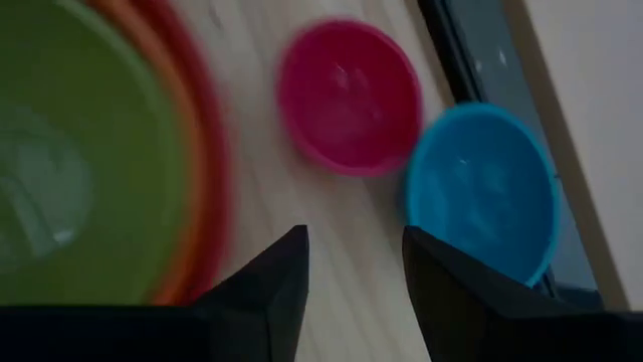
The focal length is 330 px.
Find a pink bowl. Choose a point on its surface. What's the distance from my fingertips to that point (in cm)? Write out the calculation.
Where the fingertips would meet: at (355, 238), depth ≈ 10.9 cm
Pink bowl: at (349, 94), depth ≈ 27.6 cm
Forward = object depth - fingertip depth = 27.6 - 10.9 = 16.7 cm
Right of the fingertips ≈ 1.1 cm
Down from the fingertips ≈ -9.3 cm
Distance = √(forward² + right² + down²) = √(16.7² + 1.1² + (-9.3)²) = 19.1 cm
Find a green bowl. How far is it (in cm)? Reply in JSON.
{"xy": [61, 151], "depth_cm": 19.8}
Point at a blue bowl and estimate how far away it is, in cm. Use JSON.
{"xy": [480, 185], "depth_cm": 28.9}
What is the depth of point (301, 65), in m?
0.235
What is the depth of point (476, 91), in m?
0.318
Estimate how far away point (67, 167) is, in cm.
19.9
